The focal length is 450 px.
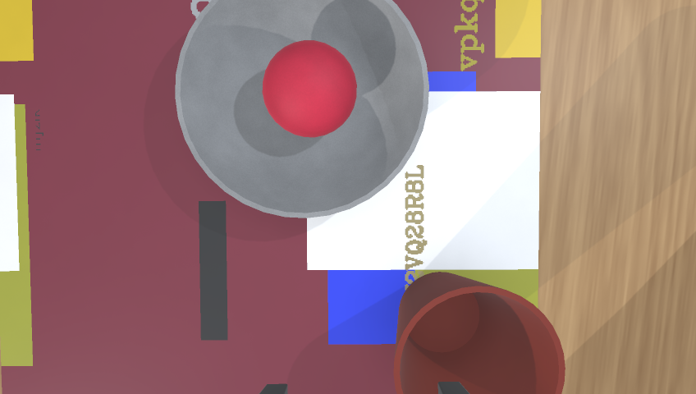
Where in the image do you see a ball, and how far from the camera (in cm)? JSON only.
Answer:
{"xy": [309, 89], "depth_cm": 24.4}

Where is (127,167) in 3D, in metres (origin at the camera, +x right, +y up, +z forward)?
(-0.150, 0.020, 0.307)

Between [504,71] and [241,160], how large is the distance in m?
0.18

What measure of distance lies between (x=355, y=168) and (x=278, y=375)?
6.02 inches

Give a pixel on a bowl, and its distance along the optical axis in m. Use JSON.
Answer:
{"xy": [275, 154], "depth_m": 0.300}

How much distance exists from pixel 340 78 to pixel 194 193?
13.2 cm

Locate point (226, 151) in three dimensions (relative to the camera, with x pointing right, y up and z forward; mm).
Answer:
(-76, 28, 281)

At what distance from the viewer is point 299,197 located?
0.915ft

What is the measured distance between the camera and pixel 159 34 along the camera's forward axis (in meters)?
0.30

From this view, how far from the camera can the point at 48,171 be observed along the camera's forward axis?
308 millimetres

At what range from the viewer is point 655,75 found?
0.30 meters

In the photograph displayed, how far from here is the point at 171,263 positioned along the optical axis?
309mm

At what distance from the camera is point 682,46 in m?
0.30

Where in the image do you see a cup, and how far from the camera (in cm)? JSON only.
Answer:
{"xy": [473, 340], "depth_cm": 30.1}

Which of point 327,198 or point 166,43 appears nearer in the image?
point 327,198

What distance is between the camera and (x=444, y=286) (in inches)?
9.14

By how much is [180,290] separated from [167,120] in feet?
0.38

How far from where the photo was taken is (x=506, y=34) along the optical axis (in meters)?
0.30

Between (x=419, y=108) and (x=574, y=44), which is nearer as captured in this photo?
(x=419, y=108)
